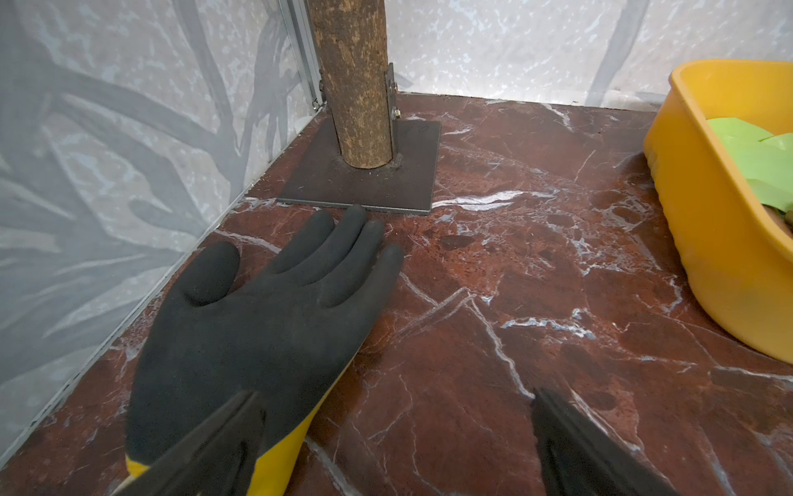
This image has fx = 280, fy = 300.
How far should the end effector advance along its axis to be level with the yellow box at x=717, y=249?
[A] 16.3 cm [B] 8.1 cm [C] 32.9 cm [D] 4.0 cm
B
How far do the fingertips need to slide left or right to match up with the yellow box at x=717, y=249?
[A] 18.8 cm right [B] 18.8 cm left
A
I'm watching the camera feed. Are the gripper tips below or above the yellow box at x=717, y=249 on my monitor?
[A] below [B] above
A
